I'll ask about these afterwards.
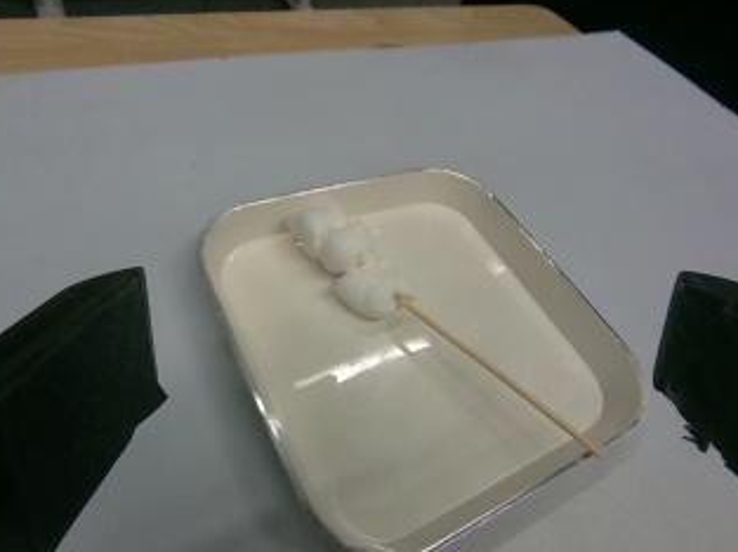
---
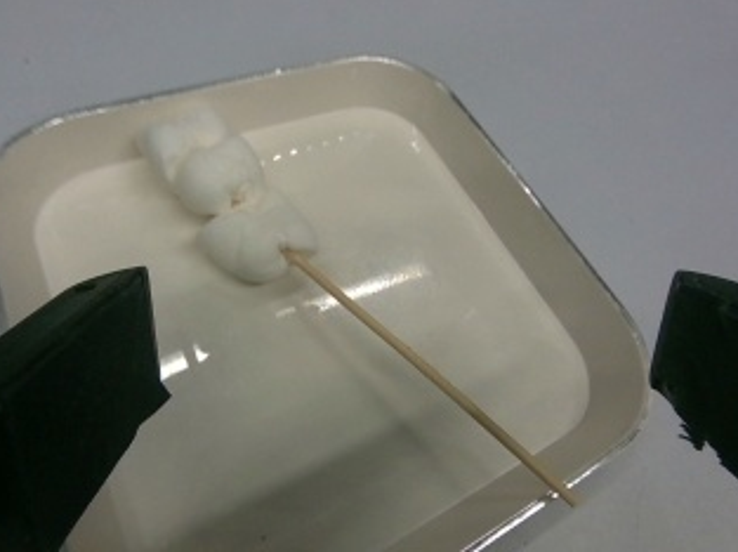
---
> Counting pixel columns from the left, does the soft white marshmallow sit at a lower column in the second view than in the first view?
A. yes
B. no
A
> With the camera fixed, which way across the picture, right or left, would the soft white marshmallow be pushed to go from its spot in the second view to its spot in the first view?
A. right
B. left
A
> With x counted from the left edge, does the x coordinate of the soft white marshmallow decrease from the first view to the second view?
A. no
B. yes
B
